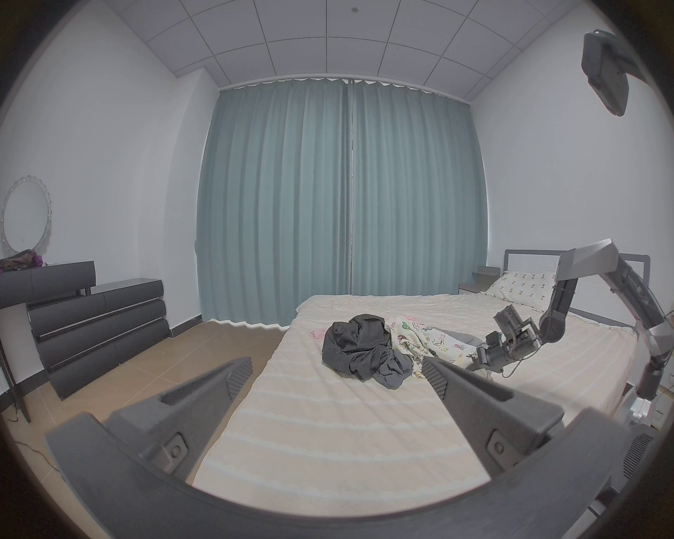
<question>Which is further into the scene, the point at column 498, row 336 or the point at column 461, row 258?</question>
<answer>The point at column 461, row 258</answer>
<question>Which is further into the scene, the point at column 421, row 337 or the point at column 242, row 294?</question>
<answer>The point at column 242, row 294</answer>
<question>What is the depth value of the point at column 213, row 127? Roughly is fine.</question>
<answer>About 154cm</answer>
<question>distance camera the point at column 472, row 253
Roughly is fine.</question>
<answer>About 179cm</answer>
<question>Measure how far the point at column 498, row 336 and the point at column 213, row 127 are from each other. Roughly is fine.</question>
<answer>About 287cm</answer>
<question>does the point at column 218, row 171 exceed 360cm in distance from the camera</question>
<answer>No</answer>
